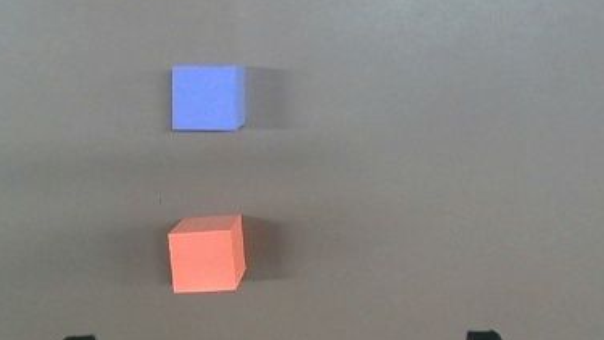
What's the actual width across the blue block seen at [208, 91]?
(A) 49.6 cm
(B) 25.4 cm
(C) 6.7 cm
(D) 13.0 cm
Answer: C
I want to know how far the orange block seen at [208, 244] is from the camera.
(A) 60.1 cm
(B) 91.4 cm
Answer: A
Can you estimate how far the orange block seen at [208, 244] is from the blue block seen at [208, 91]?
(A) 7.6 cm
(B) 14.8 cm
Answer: B
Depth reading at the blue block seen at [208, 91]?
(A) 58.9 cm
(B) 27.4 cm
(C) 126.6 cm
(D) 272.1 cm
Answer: A
